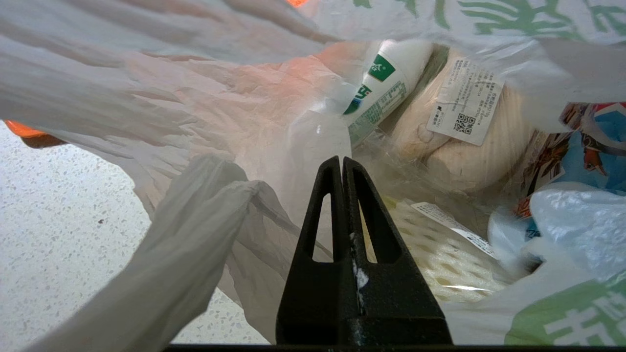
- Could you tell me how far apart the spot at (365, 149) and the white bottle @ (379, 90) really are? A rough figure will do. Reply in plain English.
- A straight line from the spot at (365, 149) to the white bottle @ (379, 90) would be 46 mm long.
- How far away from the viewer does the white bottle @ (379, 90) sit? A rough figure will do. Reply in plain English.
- The z-distance from the camera to the white bottle @ (379, 90) is 242 mm.
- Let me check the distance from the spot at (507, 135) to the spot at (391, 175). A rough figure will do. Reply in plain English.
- Going straight from the spot at (507, 135) to the spot at (391, 175) covers 85 mm.
